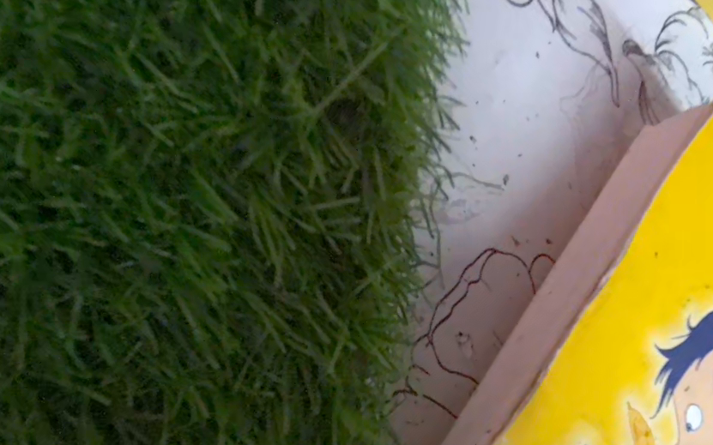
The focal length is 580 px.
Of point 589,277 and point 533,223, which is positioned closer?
point 589,277

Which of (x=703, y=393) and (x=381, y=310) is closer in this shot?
(x=381, y=310)

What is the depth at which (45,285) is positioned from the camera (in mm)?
105

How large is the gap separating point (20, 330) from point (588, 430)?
0.115m

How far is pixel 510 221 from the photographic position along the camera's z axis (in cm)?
16.2

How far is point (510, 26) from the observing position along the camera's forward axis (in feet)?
0.553

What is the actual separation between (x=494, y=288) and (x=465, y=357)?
21 millimetres

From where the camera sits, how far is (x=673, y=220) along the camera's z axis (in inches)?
5.27

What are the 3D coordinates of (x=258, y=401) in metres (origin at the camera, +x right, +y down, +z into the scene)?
(-0.018, 0.032, 0.108)

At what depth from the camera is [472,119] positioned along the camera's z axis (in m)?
0.162

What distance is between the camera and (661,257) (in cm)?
13.3

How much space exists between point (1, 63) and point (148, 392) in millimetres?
55

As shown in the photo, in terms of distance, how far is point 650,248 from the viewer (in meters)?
0.131

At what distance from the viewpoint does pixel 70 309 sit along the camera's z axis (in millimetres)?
106

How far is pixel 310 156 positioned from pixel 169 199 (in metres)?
0.025

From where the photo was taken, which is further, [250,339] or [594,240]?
[594,240]

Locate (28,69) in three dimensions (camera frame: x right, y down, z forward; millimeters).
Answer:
(-52, -22, 106)

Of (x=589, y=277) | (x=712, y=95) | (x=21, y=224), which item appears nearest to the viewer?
(x=21, y=224)

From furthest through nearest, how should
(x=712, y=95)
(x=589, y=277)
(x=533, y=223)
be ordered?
(x=712, y=95) → (x=533, y=223) → (x=589, y=277)

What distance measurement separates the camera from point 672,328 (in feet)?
0.442

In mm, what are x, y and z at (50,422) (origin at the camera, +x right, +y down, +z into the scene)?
(-51, 32, 104)

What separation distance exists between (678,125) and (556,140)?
0.116 feet
